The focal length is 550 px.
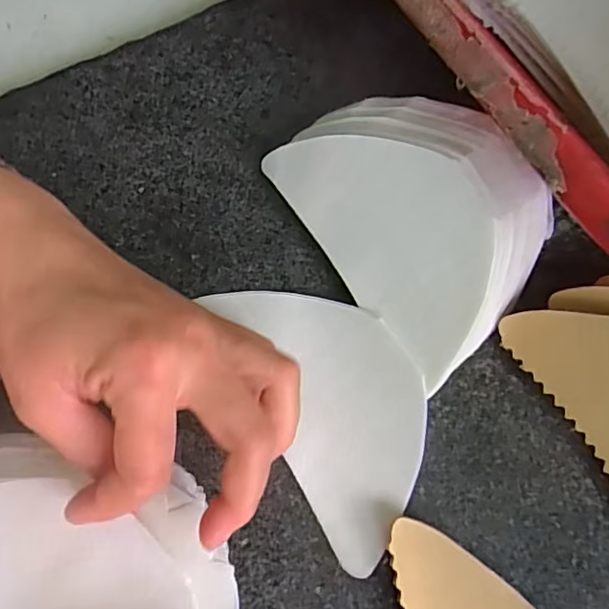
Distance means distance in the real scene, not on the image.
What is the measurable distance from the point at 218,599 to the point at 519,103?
0.245m

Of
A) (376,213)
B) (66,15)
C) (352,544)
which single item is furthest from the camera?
(66,15)

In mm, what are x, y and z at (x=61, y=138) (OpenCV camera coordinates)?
(-138, -94, 312)

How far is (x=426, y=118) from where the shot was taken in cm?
28.8

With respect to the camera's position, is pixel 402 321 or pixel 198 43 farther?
pixel 198 43

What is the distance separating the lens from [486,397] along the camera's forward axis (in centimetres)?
27.0

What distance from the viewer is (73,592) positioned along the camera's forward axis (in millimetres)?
219

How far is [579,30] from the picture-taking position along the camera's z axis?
0.992 feet

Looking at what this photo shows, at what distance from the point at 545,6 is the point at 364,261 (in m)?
0.178

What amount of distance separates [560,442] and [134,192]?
0.254 metres

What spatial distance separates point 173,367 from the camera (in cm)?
19.2

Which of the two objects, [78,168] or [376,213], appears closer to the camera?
[376,213]

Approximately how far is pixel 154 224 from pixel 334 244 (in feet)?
0.323

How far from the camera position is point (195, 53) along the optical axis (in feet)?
1.087

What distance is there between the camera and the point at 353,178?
0.277 metres

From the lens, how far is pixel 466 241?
0.257m

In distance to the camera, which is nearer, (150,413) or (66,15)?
(150,413)

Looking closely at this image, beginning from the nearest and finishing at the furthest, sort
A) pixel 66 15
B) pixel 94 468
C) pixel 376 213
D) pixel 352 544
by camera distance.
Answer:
1. pixel 94 468
2. pixel 352 544
3. pixel 376 213
4. pixel 66 15

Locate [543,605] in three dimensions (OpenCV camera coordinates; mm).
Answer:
(105, 132, 242)

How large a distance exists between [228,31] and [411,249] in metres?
0.187

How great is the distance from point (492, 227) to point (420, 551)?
0.485ft

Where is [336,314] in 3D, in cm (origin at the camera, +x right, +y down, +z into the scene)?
(1.6, 0.5, 27.2)

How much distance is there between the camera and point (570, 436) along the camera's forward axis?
0.264 metres
